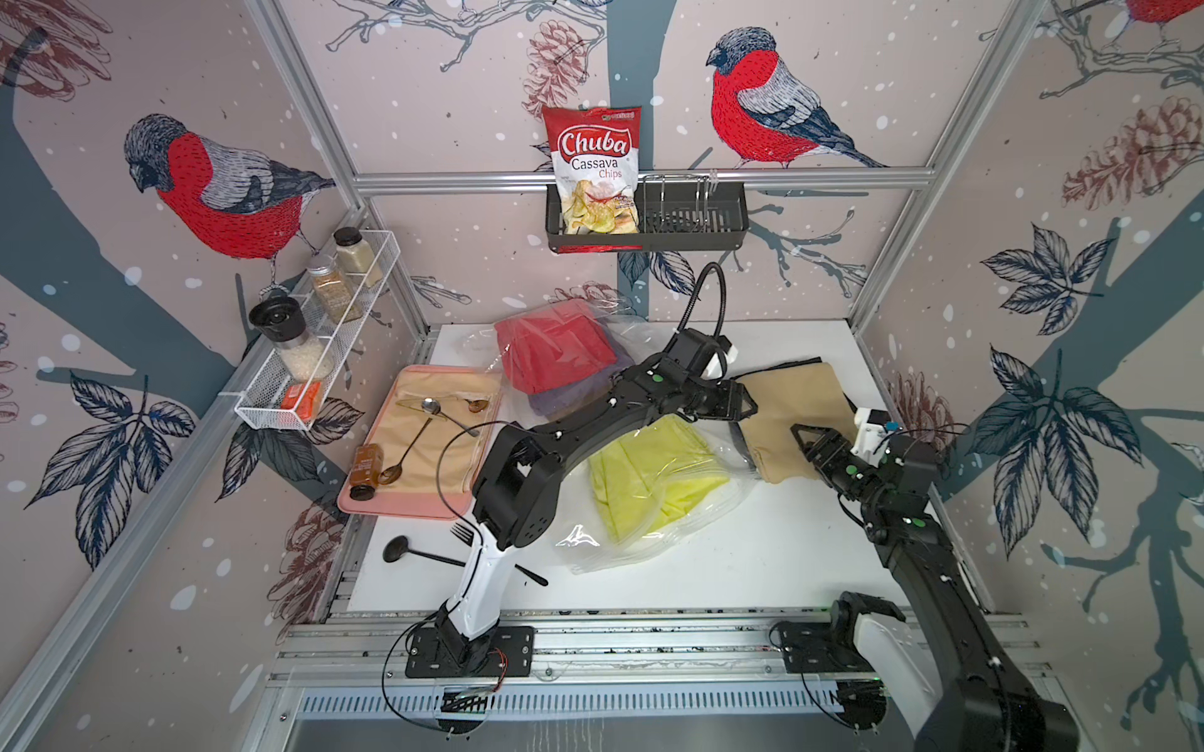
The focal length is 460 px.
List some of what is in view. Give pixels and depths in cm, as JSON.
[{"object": "small red packet", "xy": [301, 398], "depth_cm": 64.6}, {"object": "metal spoon", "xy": [430, 405], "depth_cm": 104.6}, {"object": "brown spice jar", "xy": [333, 291], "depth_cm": 75.9}, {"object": "clear acrylic spice shelf", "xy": [294, 374], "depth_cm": 70.4}, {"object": "amber sauce bottle", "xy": [369, 459], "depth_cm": 93.2}, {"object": "black lid spice jar", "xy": [280, 320], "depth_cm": 64.8}]
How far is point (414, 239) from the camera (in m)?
1.082
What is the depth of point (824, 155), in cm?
95.0
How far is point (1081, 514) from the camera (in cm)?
67.9
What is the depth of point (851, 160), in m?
0.955
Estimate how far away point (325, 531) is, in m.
0.874
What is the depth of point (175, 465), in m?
0.568
